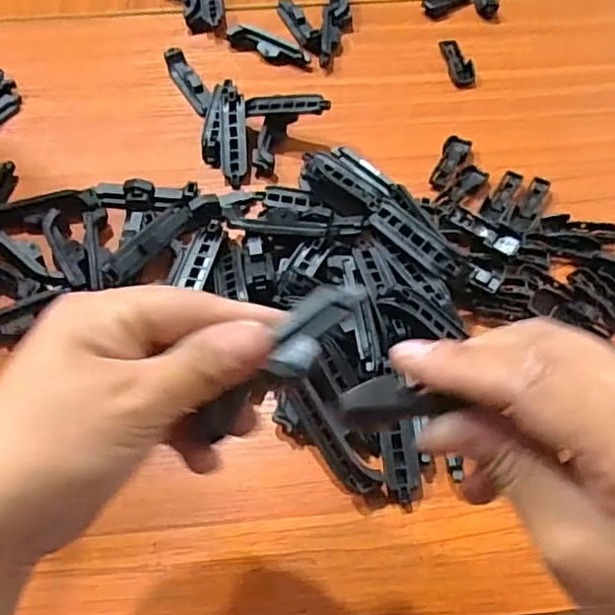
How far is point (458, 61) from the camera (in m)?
0.490
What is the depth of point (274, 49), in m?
0.494
